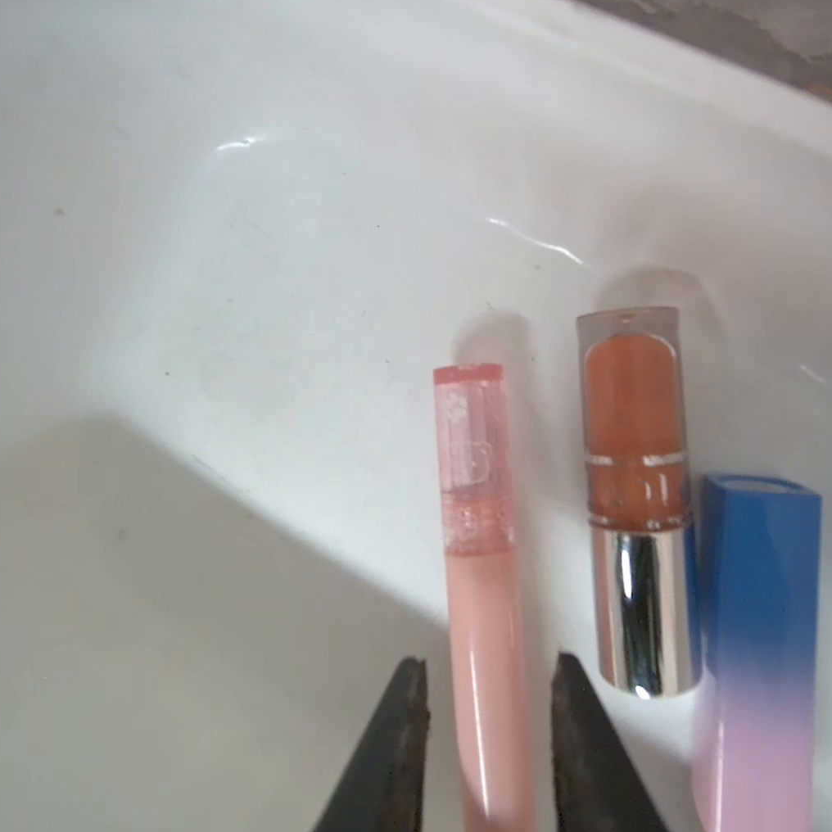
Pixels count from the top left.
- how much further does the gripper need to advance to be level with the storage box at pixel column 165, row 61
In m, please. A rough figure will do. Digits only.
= 0.06
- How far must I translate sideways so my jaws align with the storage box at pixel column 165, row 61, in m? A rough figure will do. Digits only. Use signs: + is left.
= 0.07
